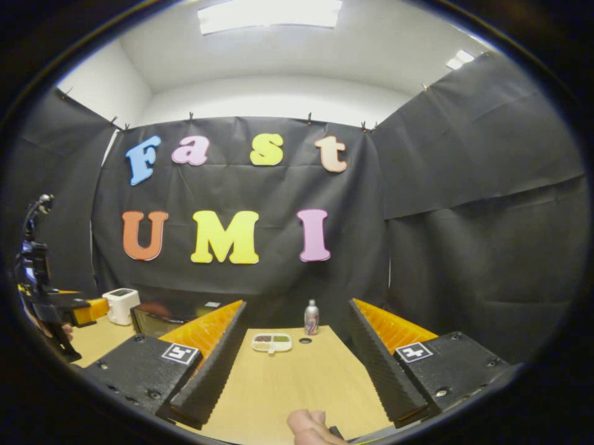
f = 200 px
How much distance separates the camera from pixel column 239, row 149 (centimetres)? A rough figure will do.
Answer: 108cm.
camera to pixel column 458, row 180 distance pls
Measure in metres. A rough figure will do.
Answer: 0.60m.
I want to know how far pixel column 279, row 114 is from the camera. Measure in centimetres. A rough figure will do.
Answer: 125cm.
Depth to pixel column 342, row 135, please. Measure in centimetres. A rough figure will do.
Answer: 121cm.
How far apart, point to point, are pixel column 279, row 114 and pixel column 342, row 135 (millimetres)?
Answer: 492mm.
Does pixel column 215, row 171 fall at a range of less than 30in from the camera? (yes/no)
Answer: No.
